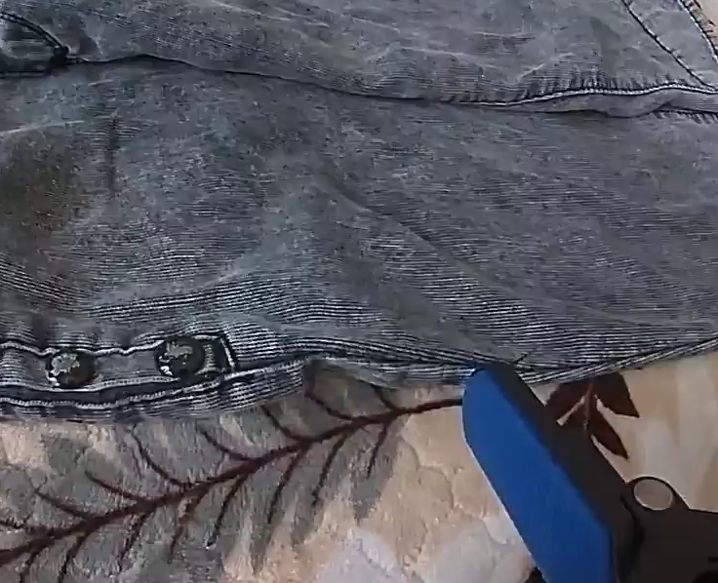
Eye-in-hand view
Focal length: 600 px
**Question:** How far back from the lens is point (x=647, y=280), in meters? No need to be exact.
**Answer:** approximately 0.25 meters

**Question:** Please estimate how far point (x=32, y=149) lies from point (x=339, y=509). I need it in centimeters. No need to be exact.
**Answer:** approximately 17 centimeters

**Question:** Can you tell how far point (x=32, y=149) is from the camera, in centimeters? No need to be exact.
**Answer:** approximately 20 centimeters

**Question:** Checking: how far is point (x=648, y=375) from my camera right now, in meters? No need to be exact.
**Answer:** approximately 0.22 meters

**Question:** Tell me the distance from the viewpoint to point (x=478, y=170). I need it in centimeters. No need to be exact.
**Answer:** approximately 27 centimeters

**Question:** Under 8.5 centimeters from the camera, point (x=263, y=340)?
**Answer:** nope

